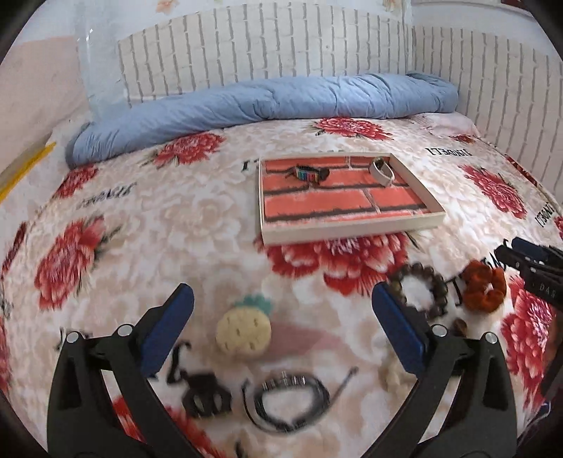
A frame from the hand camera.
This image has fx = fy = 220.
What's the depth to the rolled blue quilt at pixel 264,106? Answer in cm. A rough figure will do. 73
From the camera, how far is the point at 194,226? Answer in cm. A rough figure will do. 36
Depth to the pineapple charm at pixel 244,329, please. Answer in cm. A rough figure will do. 19
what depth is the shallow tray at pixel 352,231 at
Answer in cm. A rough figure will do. 31
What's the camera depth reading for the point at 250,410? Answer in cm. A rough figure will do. 15
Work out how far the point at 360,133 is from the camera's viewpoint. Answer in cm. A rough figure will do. 65
